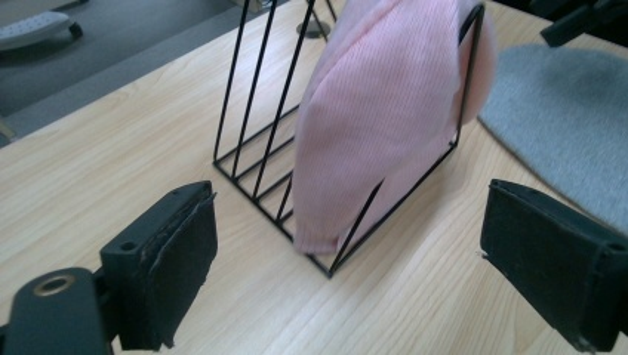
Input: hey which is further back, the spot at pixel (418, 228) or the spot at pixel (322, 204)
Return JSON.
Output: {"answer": "spot at pixel (418, 228)"}
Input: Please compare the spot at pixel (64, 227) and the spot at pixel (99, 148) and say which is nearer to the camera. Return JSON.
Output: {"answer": "spot at pixel (64, 227)"}
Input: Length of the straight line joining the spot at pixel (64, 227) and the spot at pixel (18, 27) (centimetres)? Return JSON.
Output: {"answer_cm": 160.4}
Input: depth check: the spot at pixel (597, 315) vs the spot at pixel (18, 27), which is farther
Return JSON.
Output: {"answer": "spot at pixel (18, 27)"}
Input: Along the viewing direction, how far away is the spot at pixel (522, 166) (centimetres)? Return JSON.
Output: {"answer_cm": 31.4}
